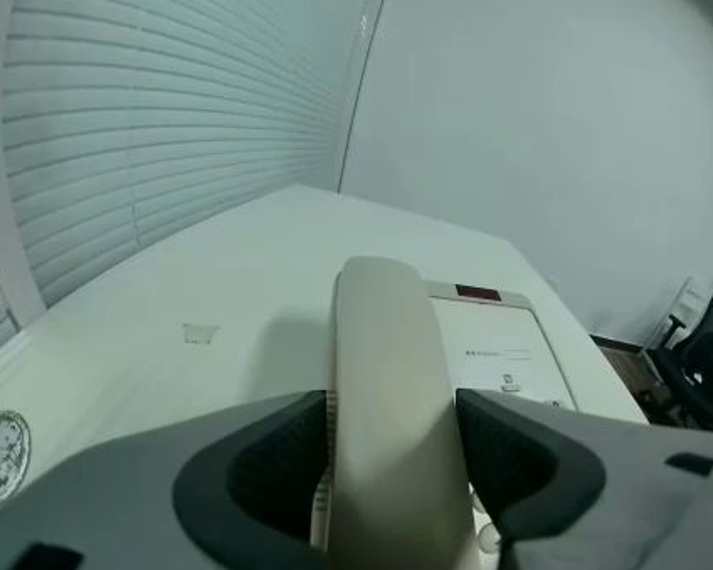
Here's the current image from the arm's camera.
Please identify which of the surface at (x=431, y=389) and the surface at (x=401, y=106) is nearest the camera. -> the surface at (x=431, y=389)
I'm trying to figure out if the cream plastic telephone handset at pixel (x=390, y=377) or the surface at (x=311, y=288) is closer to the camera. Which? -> the cream plastic telephone handset at pixel (x=390, y=377)
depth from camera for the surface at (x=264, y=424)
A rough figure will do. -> 7 centimetres
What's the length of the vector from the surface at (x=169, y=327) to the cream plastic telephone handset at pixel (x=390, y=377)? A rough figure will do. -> 21 centimetres
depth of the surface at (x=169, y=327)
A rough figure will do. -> 20 centimetres
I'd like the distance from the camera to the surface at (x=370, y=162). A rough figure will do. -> 105 centimetres
